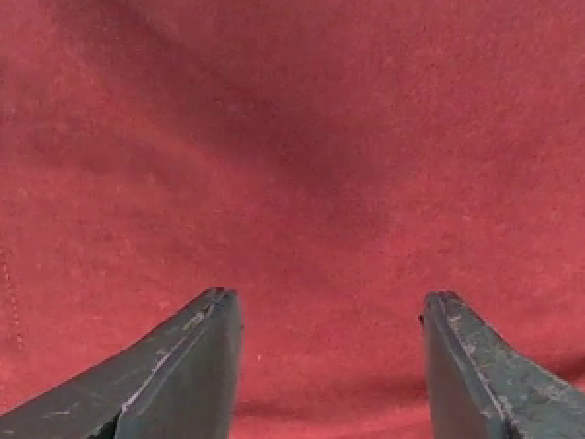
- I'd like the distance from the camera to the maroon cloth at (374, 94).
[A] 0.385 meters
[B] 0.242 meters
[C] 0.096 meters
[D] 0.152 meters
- [D] 0.152 meters
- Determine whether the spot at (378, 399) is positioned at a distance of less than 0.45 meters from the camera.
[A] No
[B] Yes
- [B] Yes
